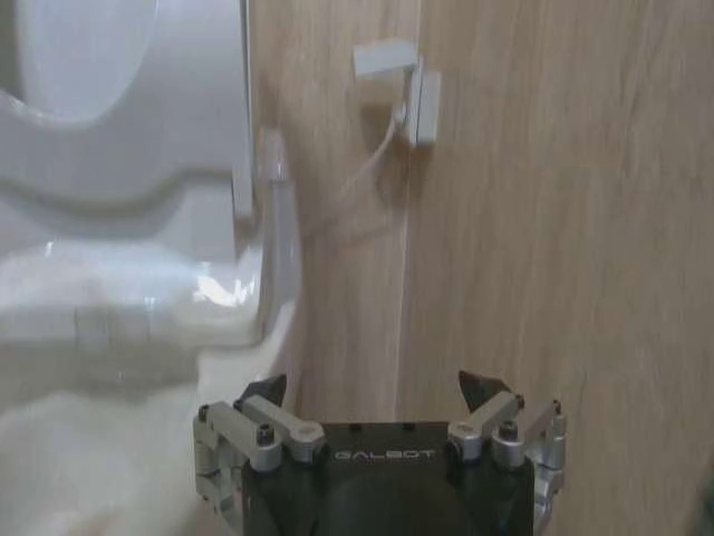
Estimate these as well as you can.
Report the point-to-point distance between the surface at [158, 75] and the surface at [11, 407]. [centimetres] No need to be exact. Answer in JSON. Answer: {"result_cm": 33}
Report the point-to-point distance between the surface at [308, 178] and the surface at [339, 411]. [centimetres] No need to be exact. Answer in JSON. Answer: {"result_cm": 38}
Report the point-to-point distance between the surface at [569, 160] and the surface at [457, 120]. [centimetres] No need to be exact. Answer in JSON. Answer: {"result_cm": 24}
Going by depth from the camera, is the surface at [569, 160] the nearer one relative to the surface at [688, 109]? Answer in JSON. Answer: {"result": false}
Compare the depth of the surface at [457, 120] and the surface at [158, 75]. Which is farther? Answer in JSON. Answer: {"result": "surface at [457, 120]"}
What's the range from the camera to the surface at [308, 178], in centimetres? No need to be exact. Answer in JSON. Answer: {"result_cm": 73}
